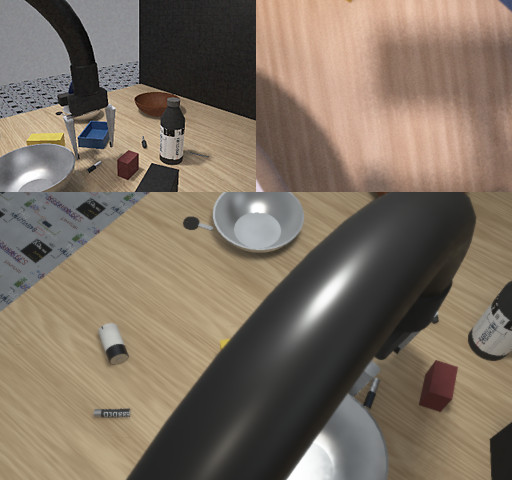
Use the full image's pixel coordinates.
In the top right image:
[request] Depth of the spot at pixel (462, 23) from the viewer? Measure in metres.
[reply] 0.14
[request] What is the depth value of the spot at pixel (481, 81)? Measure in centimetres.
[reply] 15
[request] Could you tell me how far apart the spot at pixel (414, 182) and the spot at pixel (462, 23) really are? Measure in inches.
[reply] 3
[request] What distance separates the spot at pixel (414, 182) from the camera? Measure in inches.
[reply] 6
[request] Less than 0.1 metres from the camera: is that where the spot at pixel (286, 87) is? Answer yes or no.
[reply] No
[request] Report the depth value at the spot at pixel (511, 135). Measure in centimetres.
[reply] 15
